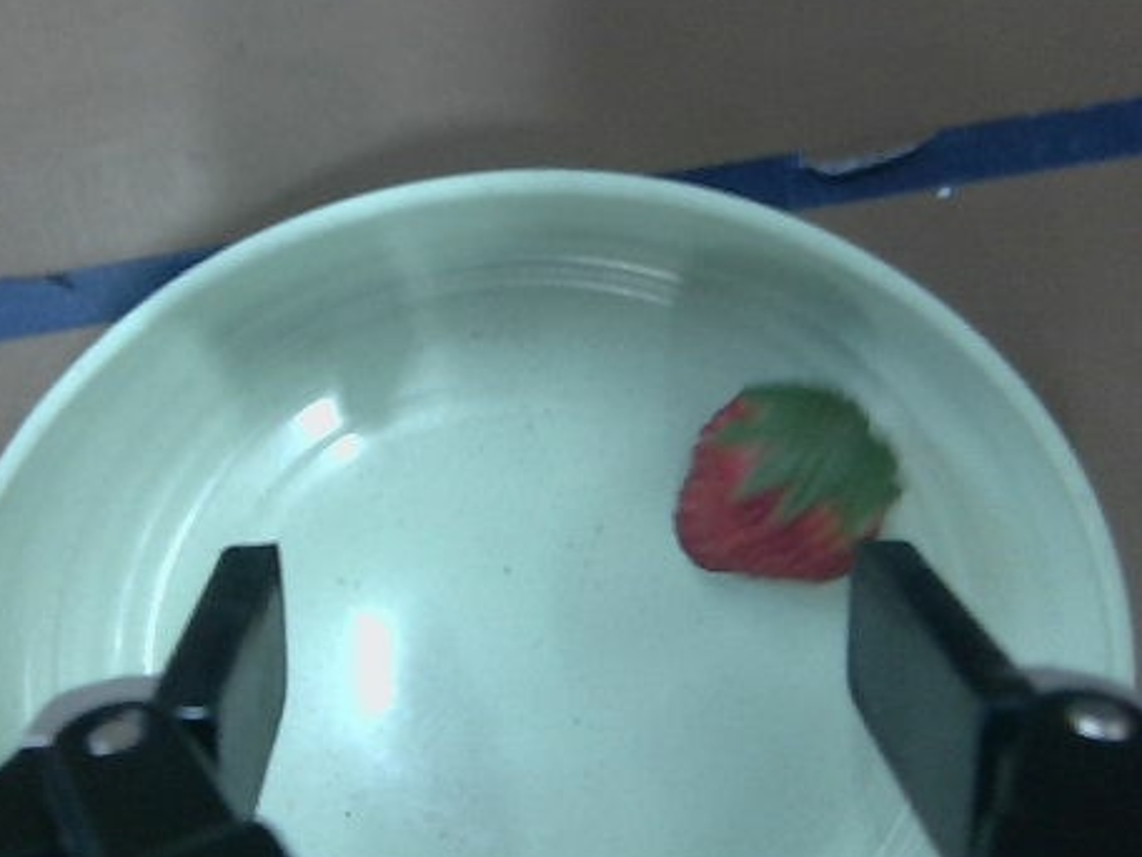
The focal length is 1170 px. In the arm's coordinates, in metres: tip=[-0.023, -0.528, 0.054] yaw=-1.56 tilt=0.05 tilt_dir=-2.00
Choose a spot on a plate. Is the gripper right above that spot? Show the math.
Plate: pixel (444, 384)
Going straight down, the gripper lands at: (545, 479)
Error right in the picture: about -0.017 m
Error up in the picture: about 0.018 m
Picture right, in the arm's axes = (cos(yaw), sin(yaw)) = (cos(-1.56), sin(-1.56)) = (0.011, -1.000)
Picture up, in the arm's axes = (-sin(yaw), cos(yaw)) = (1.000, 0.011)
Move = error right * picture right + error up * picture up = -0.017 * (0.011, -1.000) + 0.018 * (1.000, 0.011) = (0.018, 0.017) m
Goal = tip + move = (-0.023, -0.528) + (0.018, 0.017) = (-0.005, -0.511) m
Length of the move = sqrt(0.018^2 + 0.017^2) = 0.025 m
Lined up (within 0.02 m)? 0.025 >= 0.02, so no
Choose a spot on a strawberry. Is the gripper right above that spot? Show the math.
Strawberry: pixel (790, 484)
Going straight down, the gripper lands at: (545, 479)
Error right in the picture: about 0.036 m
Error up in the picture: about 0.006 m
Picture right, in the arm's axes = (cos(yaw), sin(yaw)) = (cos(-1.56), sin(-1.56)) = (0.011, -1.000)
Picture up, in the arm's axes = (-sin(yaw), cos(yaw)) = (1.000, 0.011)
Move = error right * picture right + error up * picture up = 0.036 * (0.011, -1.000) + 0.006 * (1.000, 0.011) = (0.006, -0.036) m
Goal = tip + move = (-0.023, -0.528) + (0.006, -0.036) = (-0.017, -0.564) m
Length of the move = sqrt(0.006^2 + (-0.036)^2) = 0.036 m
Lined up (within 0.02 m)? 0.036 >= 0.02, so no
